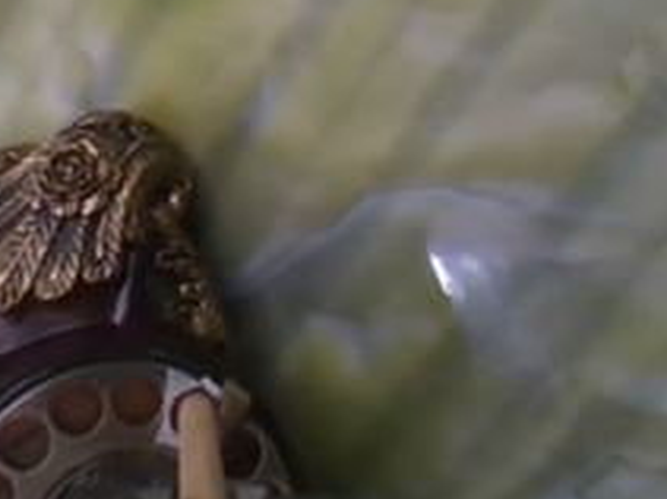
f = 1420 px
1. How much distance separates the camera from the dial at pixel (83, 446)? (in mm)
I'd say 327 millimeters.
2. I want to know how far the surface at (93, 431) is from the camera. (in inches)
Estimated at 12.9 inches.
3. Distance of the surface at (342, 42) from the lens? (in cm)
I'd say 35.6 centimeters.
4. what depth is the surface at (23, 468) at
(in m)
0.325 meters, roughly.
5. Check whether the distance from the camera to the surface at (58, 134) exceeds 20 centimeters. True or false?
true
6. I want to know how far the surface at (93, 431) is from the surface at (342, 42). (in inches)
approx 4.5 inches
